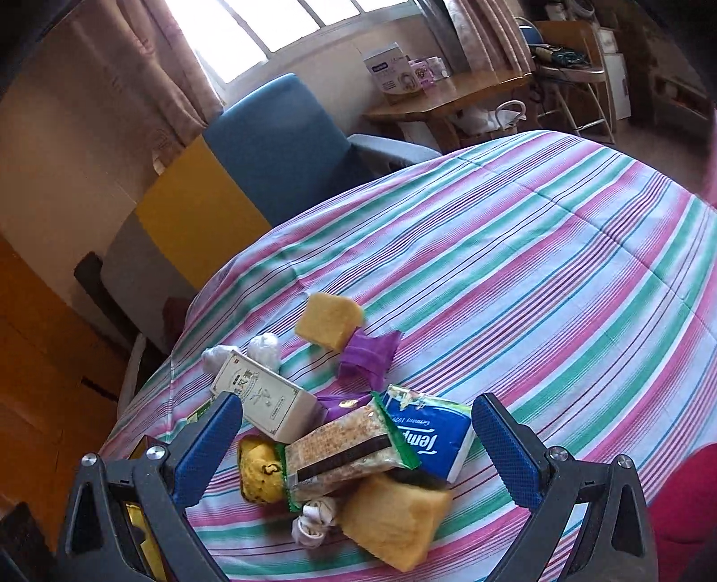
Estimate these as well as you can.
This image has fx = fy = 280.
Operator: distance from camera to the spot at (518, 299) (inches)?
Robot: 8.5 inches
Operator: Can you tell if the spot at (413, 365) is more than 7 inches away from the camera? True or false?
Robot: true
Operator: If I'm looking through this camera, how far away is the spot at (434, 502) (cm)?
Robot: 13.1 centimeters
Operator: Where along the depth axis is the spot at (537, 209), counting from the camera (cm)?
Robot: 25.7 centimeters
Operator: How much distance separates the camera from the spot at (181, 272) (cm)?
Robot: 85.5 centimeters
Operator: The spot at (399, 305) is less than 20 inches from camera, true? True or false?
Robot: true
